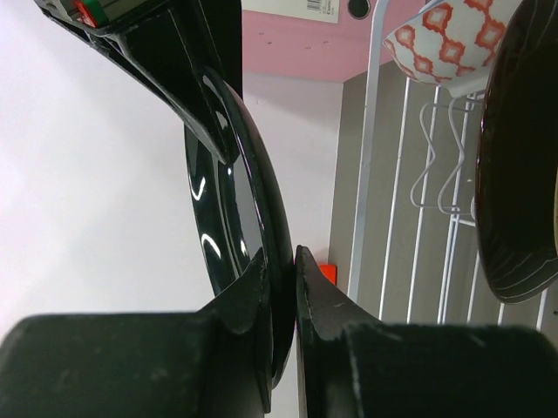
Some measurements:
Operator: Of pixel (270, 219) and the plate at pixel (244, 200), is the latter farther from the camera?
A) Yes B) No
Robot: A
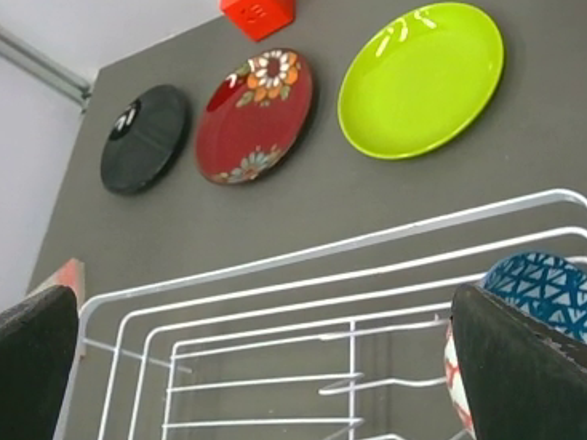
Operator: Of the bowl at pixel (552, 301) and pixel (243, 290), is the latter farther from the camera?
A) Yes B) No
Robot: A
